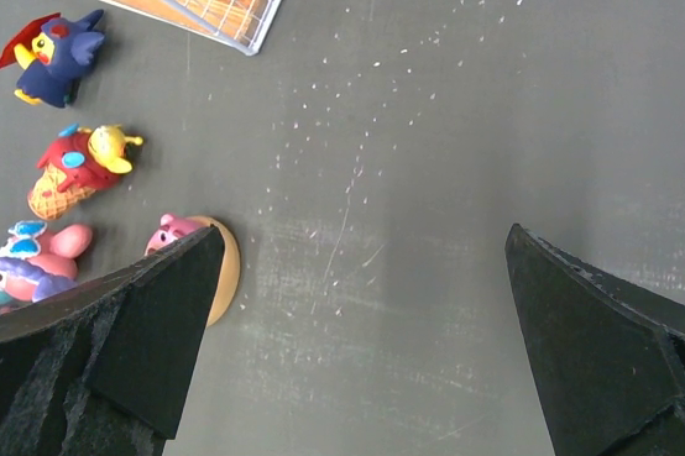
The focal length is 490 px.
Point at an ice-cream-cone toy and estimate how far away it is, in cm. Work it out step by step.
Position in the image: (83, 162)
Endpoints: (30, 192), (126, 135)
Span in pixels = √((126 - 30)² + (192 - 135)²) = 112 px
Physical span ≈ 6.9 cm
Depth = focal length × physical span / span in pixels = 490 × 6.9 / 112 = 30.2 cm
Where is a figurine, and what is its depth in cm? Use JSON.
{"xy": [61, 56], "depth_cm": 30.4}
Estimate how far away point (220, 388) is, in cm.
26.0
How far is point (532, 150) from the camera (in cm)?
22.1
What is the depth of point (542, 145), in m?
0.22
